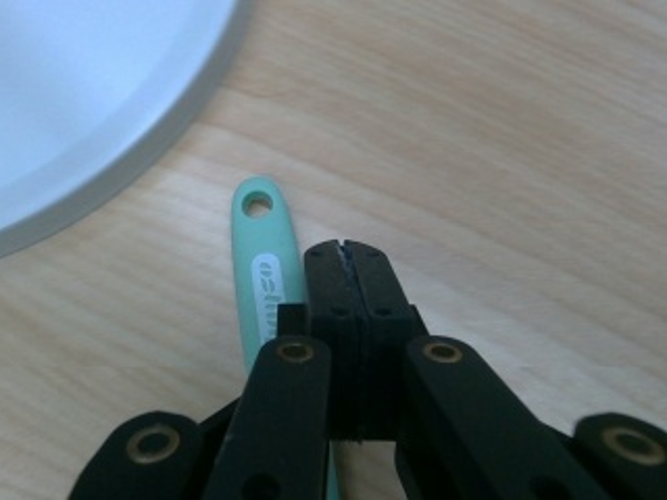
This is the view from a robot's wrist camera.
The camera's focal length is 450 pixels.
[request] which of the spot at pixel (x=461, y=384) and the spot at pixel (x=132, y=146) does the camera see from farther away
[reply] The spot at pixel (x=132, y=146)
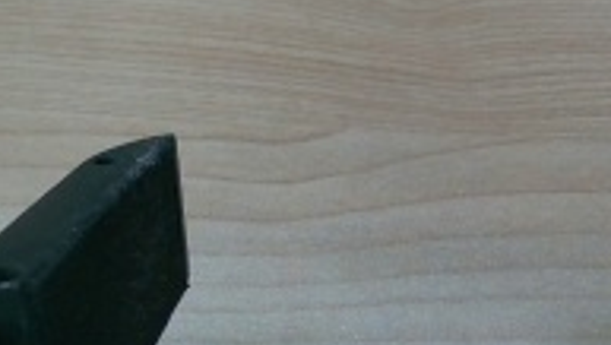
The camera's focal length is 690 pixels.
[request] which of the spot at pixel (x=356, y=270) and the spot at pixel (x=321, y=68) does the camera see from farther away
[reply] The spot at pixel (x=321, y=68)
